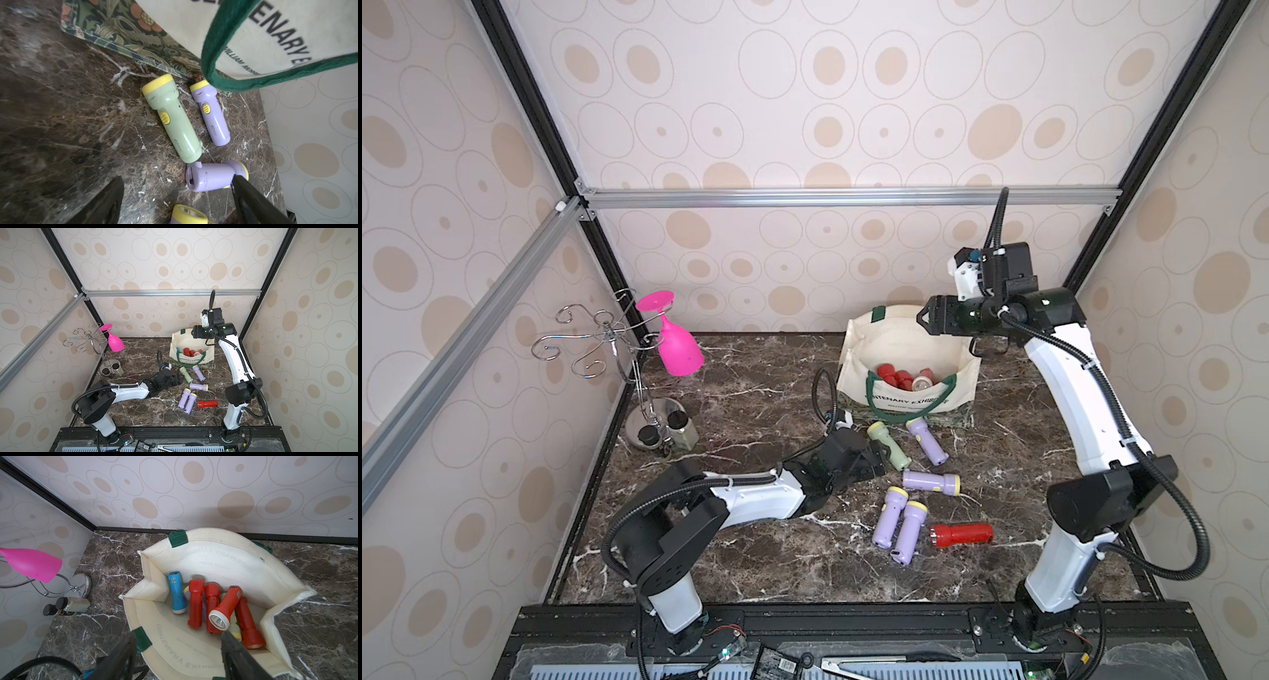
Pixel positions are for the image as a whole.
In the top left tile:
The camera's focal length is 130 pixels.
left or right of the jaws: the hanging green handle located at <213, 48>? right
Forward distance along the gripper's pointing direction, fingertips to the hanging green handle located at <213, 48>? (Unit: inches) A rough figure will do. 1
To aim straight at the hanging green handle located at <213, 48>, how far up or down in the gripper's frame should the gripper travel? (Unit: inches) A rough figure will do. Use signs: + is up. +3
